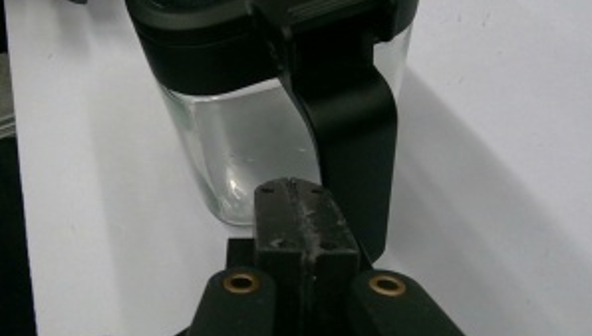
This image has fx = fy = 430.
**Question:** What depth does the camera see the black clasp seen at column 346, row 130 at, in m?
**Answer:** 0.098

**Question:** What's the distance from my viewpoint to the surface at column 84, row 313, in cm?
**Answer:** 14.0

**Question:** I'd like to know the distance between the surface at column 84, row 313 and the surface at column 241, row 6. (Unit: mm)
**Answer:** 114

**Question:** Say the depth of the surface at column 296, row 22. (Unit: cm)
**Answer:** 8.8

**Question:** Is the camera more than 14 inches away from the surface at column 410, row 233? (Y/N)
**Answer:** N.

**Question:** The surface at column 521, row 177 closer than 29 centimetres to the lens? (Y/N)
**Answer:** Y.

